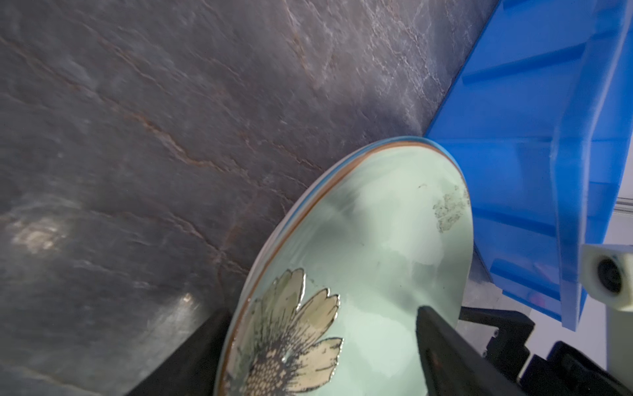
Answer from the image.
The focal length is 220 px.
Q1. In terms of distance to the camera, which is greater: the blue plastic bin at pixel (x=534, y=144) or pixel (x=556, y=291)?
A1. pixel (x=556, y=291)

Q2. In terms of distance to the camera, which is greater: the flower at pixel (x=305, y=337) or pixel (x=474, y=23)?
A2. pixel (x=474, y=23)

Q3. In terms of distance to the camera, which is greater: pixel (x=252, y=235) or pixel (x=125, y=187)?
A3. pixel (x=252, y=235)

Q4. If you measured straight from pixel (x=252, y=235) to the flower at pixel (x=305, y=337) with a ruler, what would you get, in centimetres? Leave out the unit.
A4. 5.8

